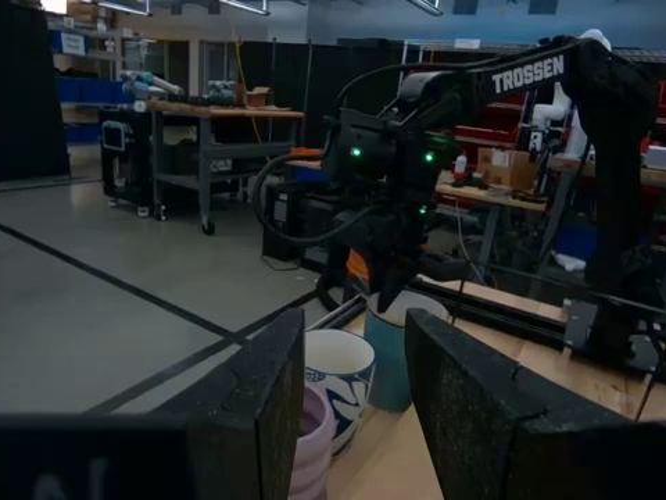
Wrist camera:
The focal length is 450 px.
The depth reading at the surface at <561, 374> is 0.64 m.
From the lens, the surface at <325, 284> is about 2.98 m away.
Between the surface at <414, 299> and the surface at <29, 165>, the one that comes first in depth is the surface at <414, 299>.
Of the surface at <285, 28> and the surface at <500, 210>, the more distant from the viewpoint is the surface at <285, 28>.
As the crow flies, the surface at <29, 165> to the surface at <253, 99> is 2.32 m.
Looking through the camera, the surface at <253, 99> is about 4.32 m away.
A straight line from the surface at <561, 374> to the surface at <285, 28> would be 5.23 m long.
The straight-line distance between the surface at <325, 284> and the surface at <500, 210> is 1.29 m.
